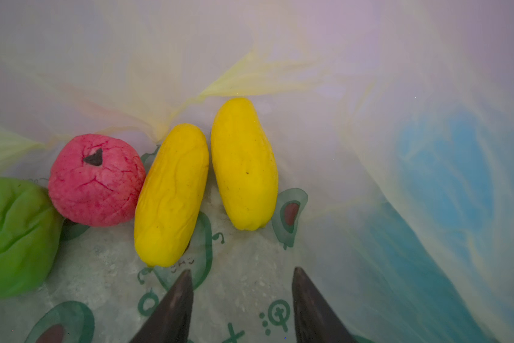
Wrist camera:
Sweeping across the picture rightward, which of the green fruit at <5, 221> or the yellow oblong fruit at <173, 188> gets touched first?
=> the green fruit
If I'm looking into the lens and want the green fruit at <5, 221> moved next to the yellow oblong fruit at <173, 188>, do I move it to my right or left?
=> left
